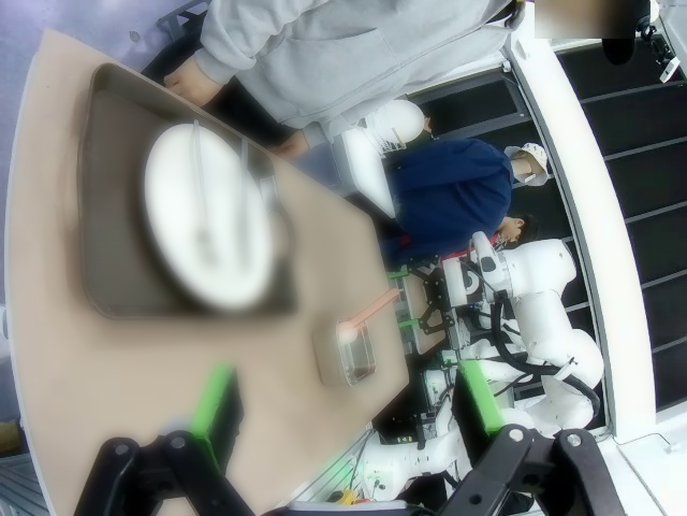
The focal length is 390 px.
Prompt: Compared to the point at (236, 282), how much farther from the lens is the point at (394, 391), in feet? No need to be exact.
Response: Along the optical axis, the point at (394, 391) lies beyond the point at (236, 282) by 2 ft.

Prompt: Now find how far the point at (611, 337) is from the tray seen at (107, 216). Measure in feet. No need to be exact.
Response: The 3D distance between the tray seen at (107, 216) and the point at (611, 337) comes to 14 ft.

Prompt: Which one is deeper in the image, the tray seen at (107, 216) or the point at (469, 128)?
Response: From the camera's viewpoint, the farther of the point at (469, 128) and the tray seen at (107, 216) is the point at (469, 128).

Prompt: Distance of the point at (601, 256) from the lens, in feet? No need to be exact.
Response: The distance between the lens and the point at (601, 256) is 11 ft.

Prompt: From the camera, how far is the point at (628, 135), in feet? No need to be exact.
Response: The point at (628, 135) has a depth from the camera of 11 ft.

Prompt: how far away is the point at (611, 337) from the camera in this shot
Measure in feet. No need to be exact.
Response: The distance between the camera and the point at (611, 337) comes out to 11 ft.

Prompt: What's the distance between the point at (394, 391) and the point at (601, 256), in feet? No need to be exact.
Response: The 3D distance between the point at (394, 391) and the point at (601, 256) comes to 11 ft.

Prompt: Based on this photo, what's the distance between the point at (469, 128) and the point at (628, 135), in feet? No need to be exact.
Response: The estimated distance from the point at (628, 135) to the point at (469, 128) is 6 ft.

